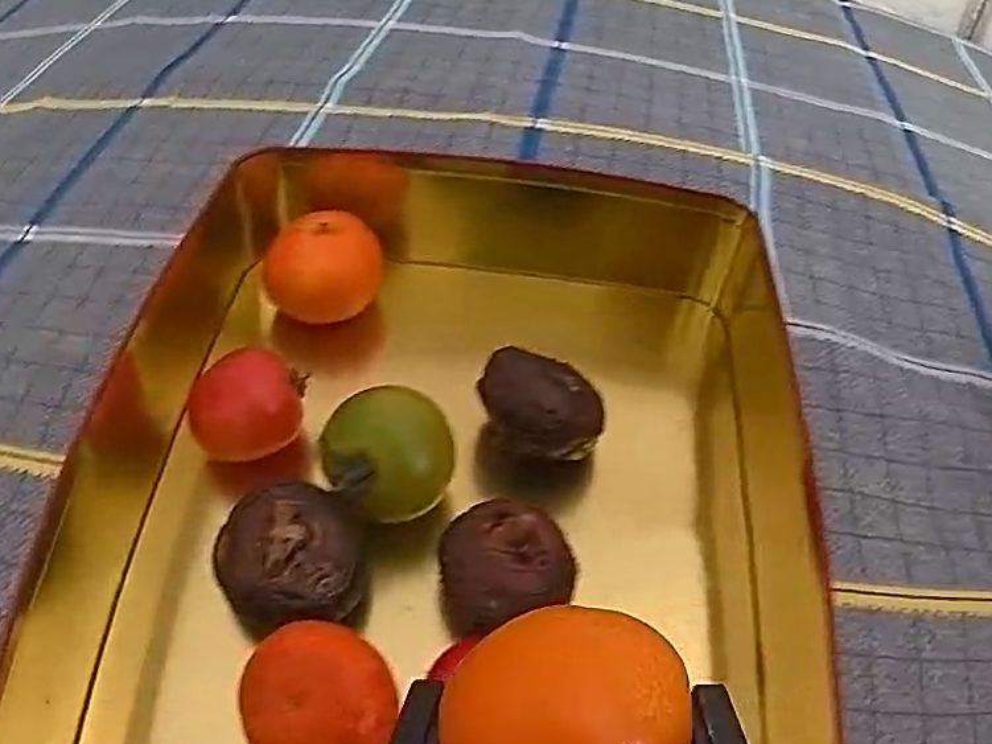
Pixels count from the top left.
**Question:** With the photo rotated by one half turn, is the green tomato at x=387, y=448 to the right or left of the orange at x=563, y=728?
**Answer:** right

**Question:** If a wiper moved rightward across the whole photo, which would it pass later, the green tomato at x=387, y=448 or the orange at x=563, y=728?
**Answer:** the orange

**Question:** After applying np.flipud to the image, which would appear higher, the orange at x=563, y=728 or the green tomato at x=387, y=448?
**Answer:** the orange

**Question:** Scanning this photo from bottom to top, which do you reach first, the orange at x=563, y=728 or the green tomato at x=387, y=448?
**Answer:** the orange

